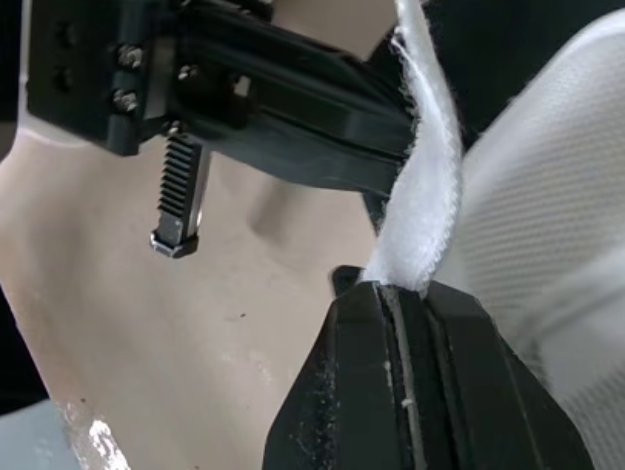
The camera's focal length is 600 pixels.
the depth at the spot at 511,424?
0.060 meters
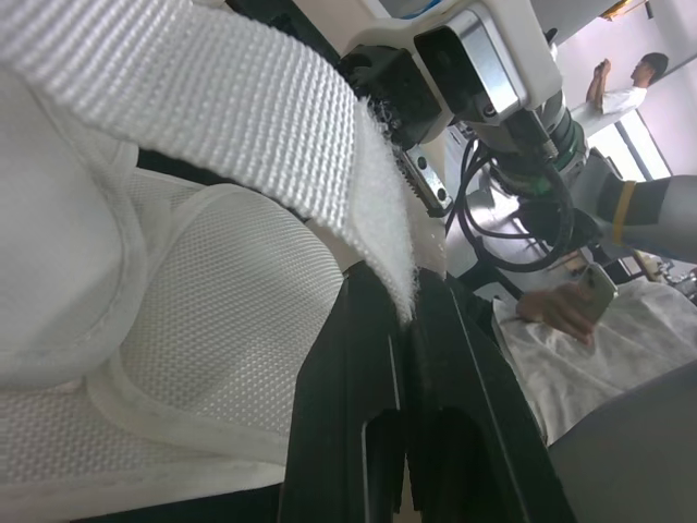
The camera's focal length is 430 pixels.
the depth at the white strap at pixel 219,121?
0.062 meters
